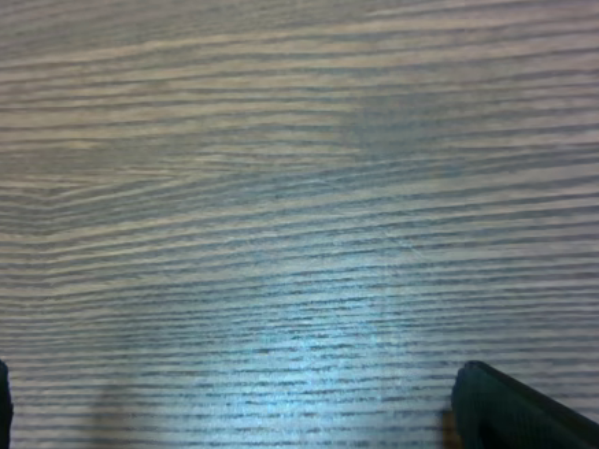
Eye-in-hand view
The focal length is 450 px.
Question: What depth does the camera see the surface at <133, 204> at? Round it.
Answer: Somewhere near 15 centimetres.

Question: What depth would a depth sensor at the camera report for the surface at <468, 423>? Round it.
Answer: Estimated at 10 centimetres.

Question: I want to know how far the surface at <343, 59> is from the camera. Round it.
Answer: I'd estimate 17 centimetres.

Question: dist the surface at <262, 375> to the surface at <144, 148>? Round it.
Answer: My estimate is 9 centimetres.

